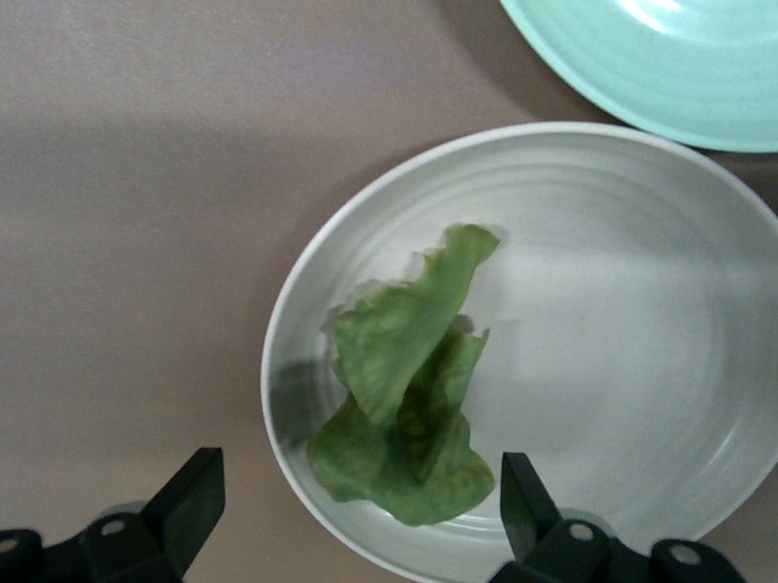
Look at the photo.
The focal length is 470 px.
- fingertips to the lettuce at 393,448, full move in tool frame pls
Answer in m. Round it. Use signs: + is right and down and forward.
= (+0.01, -0.01, +0.00)
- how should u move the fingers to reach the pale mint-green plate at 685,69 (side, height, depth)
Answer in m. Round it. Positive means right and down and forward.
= (+0.10, -0.13, -0.01)
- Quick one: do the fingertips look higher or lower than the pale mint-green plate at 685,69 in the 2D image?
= lower
